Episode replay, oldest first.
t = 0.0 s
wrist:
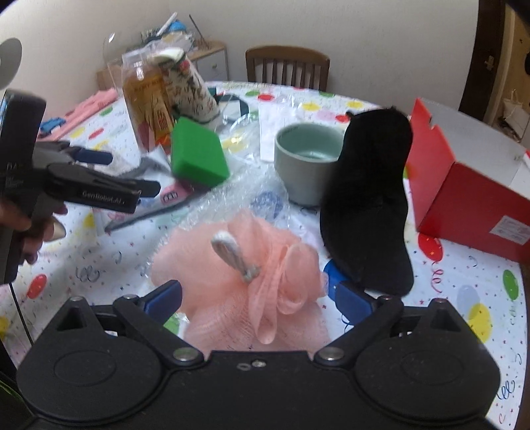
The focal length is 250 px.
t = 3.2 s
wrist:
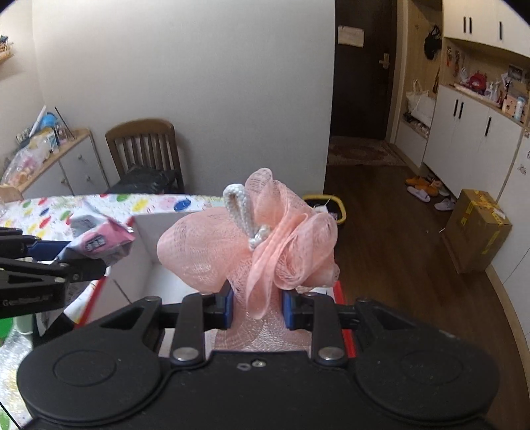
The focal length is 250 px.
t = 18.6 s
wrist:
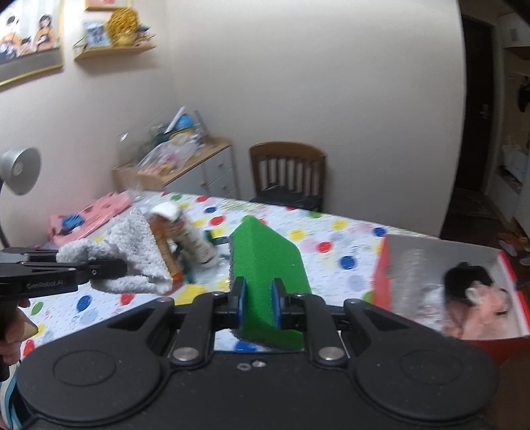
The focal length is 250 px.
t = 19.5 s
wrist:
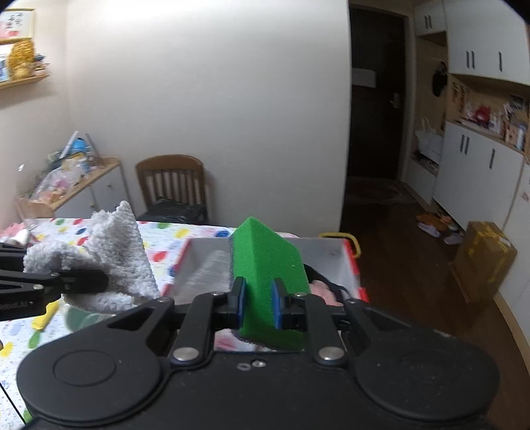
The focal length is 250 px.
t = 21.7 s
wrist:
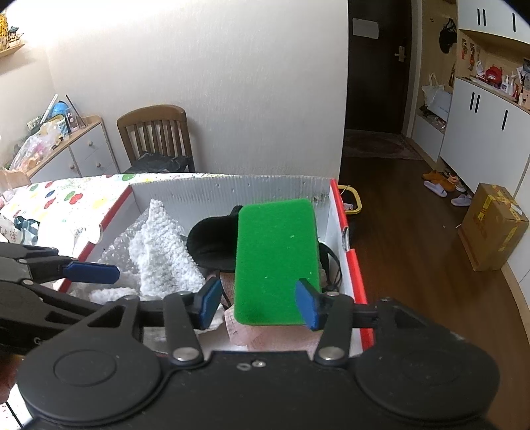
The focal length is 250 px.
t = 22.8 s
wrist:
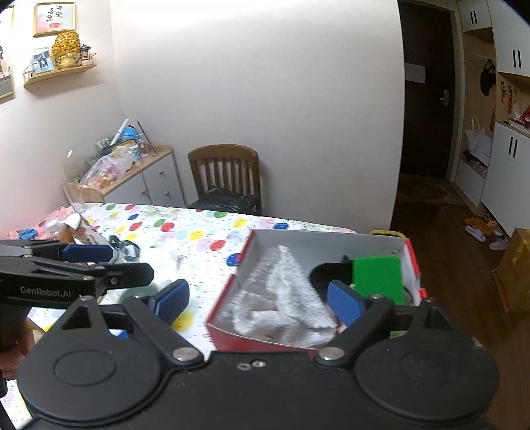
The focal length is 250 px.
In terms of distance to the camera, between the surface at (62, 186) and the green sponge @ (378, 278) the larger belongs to the surface at (62, 186).
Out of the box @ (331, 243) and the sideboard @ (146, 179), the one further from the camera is the sideboard.
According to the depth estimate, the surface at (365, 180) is 114.7 centimetres from the camera.
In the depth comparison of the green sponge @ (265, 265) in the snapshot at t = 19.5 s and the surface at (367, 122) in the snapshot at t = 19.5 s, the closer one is the green sponge @ (265, 265) in the snapshot at t = 19.5 s.
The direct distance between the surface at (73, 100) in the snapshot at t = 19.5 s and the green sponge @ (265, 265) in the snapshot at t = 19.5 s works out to 162.3 centimetres.
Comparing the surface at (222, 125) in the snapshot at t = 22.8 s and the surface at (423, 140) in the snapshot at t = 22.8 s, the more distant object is the surface at (423, 140) in the snapshot at t = 22.8 s.
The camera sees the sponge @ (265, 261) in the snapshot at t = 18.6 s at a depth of 17.3 centimetres.
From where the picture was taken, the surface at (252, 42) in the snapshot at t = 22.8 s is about 91.1 centimetres away.
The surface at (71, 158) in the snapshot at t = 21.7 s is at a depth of 86.1 centimetres.
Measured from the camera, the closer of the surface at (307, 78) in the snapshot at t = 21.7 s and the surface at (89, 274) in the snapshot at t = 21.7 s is the surface at (89, 274) in the snapshot at t = 21.7 s.
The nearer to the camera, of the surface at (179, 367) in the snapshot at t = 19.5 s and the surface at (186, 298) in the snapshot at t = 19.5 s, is the surface at (179, 367) in the snapshot at t = 19.5 s.
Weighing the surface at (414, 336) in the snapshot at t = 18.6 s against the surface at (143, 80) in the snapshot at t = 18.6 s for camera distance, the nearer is the surface at (414, 336) in the snapshot at t = 18.6 s.
